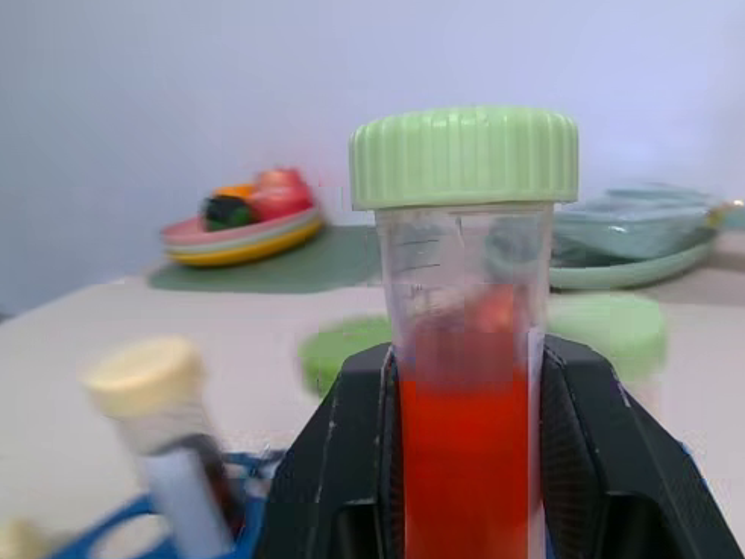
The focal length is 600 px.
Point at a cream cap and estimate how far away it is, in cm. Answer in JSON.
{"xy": [154, 372], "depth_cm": 17.1}
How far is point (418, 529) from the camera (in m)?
0.095
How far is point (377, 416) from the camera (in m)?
0.076
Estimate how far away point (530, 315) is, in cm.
8.3
